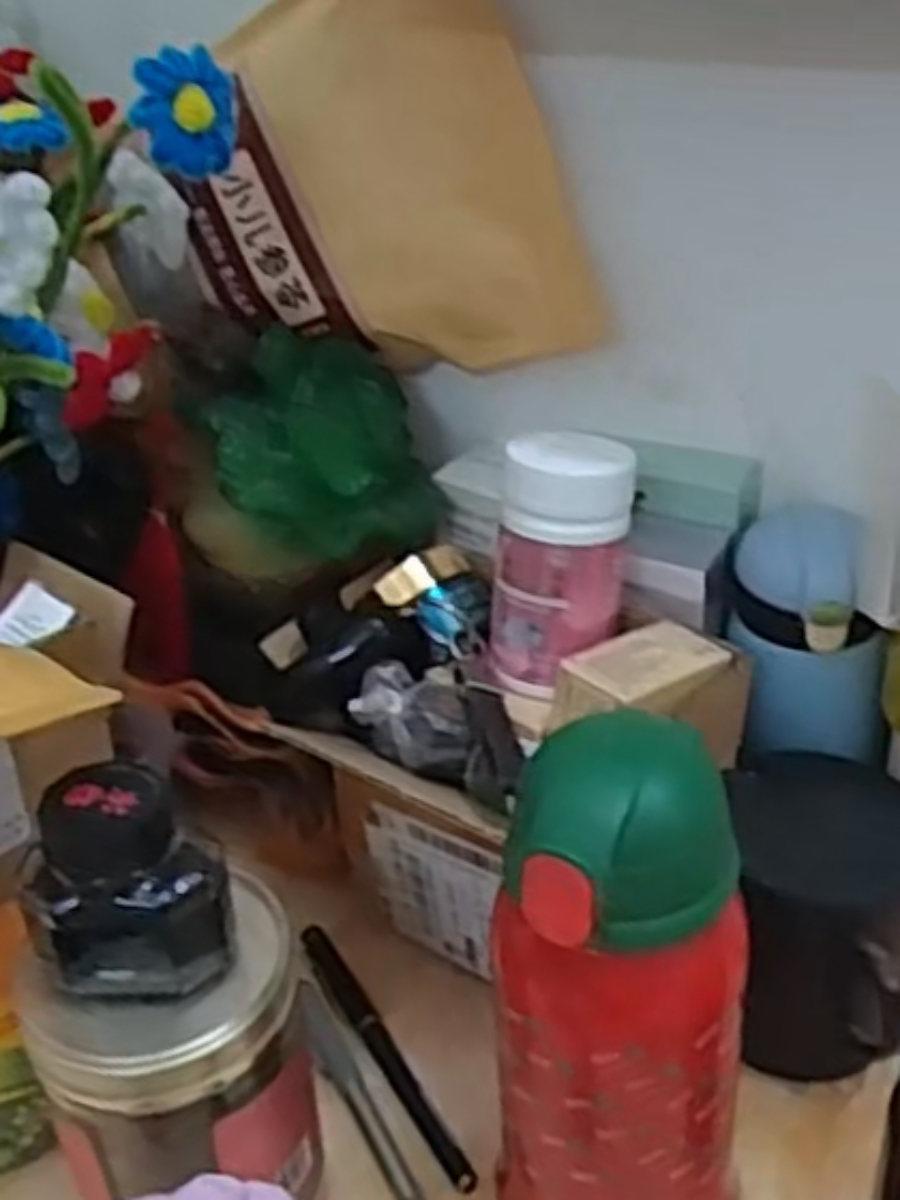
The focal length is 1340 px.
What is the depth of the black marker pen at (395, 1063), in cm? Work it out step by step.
Edges: (303, 931), (477, 1187)
True size parallel to the image plane ≈ 12.5 cm
Size in the image = √((477 − 303)² + (1187 − 931)²) = 310 px
Distance = focal length × true size ÷ size in the image = 1340 × 12.5 ÷ 310 = 54.0 cm
